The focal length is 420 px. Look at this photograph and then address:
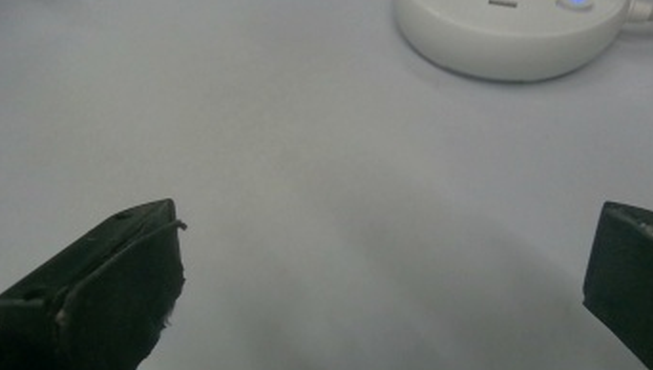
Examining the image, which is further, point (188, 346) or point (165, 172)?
point (165, 172)

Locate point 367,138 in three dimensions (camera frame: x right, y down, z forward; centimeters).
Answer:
(1.9, -2.2, 19.5)

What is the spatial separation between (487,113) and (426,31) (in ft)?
0.168

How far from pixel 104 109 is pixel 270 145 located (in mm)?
94

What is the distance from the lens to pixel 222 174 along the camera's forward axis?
187 millimetres

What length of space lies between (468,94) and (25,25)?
0.273m

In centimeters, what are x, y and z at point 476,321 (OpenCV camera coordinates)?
(5.2, 4.7, 14.1)

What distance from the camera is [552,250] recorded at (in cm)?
15.5

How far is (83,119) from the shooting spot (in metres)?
0.214

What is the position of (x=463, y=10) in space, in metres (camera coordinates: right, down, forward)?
(0.066, -0.085, 0.200)

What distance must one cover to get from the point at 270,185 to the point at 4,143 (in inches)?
5.37

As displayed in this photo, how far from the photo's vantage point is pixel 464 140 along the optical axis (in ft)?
0.624

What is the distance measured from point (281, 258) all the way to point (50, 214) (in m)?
0.104

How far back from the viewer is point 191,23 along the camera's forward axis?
25.9cm

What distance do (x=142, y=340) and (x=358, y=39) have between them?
0.208 m

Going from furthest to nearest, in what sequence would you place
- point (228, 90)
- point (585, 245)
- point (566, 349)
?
point (228, 90) → point (585, 245) → point (566, 349)

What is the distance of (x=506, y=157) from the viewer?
0.183 meters

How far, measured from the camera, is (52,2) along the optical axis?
282 millimetres

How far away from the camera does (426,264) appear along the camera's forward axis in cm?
15.5

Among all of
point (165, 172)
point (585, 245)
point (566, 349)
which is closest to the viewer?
point (566, 349)

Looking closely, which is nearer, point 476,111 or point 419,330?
point 419,330

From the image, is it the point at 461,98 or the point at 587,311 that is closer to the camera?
the point at 587,311

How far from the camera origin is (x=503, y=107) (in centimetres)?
20.1
